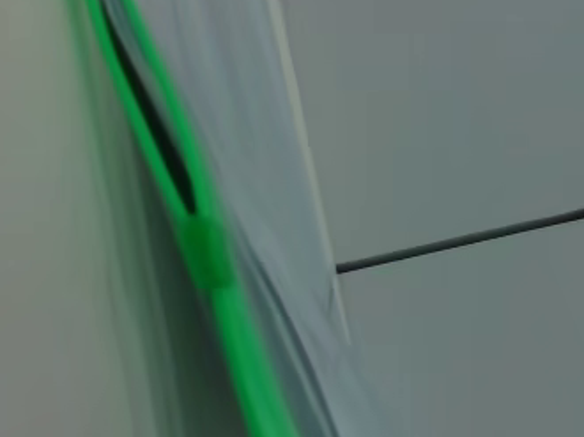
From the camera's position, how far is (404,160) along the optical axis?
1.577 feet

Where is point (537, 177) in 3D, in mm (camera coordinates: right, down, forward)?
(108, -18, 473)

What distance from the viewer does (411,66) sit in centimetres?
48.5

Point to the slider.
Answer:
(206, 252)

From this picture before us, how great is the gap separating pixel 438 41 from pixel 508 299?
120 mm

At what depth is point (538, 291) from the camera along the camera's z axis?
1.550 feet

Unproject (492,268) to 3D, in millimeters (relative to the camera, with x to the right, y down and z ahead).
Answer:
(89, 22, 475)

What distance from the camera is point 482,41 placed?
482 mm

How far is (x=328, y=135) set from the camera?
0.486 meters

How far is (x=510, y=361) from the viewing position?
0.472 meters

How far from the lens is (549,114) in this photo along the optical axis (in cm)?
47.5

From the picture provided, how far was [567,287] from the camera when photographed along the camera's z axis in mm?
471

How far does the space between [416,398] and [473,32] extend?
16.6 centimetres

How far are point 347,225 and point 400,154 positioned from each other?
1.56 inches

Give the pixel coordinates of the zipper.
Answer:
(246, 374)

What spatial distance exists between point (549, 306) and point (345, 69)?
140 millimetres
